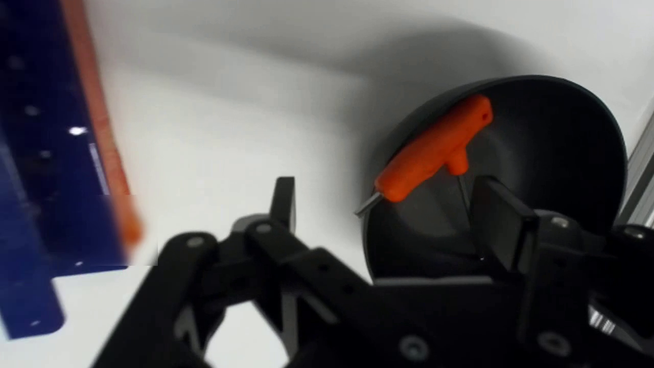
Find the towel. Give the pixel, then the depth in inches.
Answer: I can't see the towel here.
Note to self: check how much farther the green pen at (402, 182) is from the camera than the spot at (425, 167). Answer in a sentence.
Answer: I can't see the green pen here.
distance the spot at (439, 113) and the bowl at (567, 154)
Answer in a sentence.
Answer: I get 4.5 inches.
